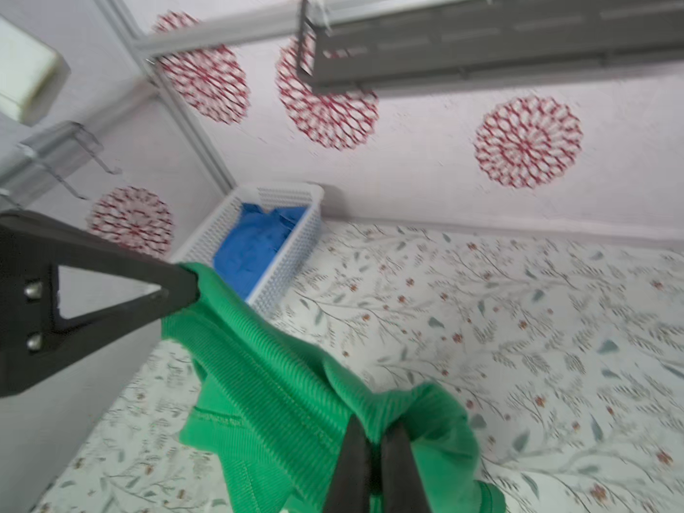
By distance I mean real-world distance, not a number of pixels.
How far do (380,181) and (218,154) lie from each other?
439mm

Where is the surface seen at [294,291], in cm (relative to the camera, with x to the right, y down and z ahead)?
(-9.8, 6.9, 71.6)

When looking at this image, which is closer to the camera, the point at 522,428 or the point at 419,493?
the point at 419,493

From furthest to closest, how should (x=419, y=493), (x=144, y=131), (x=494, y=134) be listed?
(x=144, y=131), (x=494, y=134), (x=419, y=493)

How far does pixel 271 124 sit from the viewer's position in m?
0.722

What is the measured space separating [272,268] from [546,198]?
0.538 m

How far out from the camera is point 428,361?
0.523m

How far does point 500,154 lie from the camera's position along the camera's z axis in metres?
0.555

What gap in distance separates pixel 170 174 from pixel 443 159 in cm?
62.7

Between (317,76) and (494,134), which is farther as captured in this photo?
(494,134)

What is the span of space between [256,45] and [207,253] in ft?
1.398

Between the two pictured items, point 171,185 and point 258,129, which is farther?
point 171,185

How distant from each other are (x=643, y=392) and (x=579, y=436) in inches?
4.23

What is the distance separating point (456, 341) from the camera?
52.8cm

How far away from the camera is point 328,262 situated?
2.413ft

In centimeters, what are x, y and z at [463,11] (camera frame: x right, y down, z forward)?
(15.7, -29.4, 39.0)

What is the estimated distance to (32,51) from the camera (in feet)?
0.446

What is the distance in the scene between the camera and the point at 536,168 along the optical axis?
1.793ft

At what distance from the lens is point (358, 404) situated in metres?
0.091

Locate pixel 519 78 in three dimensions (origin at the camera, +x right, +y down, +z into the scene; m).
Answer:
(0.270, -0.253, 0.455)

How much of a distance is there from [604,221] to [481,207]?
228mm

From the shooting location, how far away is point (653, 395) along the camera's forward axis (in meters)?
0.391

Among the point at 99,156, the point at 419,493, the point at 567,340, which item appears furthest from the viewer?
the point at 99,156
